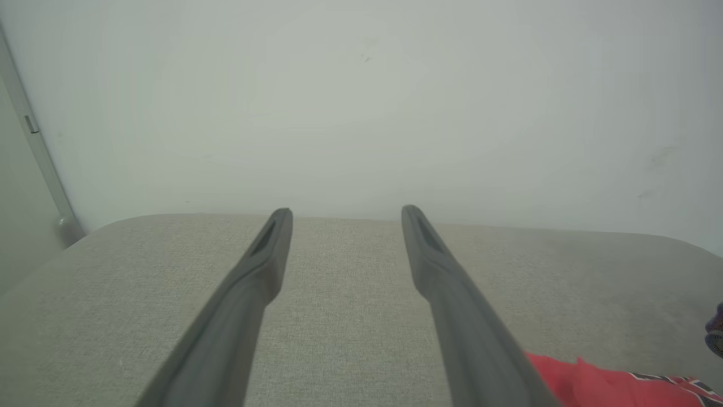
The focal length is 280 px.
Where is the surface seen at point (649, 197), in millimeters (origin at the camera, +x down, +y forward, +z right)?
(14, 679, 748)

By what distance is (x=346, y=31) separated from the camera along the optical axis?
1.642 feet

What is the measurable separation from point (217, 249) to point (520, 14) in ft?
2.124

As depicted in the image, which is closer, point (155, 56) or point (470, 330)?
point (470, 330)

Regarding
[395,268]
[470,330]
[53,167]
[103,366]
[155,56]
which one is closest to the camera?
[470,330]

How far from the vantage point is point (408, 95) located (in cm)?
55.1

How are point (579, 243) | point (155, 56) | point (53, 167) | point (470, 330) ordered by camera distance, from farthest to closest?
point (53, 167) > point (155, 56) > point (579, 243) > point (470, 330)

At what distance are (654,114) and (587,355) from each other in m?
0.646

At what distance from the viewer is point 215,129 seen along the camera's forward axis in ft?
1.867

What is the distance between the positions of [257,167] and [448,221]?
467 millimetres

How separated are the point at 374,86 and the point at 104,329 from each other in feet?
1.710

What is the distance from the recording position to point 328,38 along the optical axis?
1.651 feet

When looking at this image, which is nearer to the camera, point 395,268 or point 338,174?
point 395,268

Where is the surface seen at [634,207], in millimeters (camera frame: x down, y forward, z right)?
(41, 690, 716)

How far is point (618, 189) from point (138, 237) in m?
1.006

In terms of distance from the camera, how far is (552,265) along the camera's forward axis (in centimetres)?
38.2

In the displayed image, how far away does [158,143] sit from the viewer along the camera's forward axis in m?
0.578

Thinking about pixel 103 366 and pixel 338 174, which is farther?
pixel 338 174

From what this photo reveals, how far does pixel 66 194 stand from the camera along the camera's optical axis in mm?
625

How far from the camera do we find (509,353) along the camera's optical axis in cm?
5.5

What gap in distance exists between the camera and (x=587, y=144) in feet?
2.010

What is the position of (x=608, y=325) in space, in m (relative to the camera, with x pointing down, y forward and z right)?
(0.146, 0.289, 0.272)

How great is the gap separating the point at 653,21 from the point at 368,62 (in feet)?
1.885
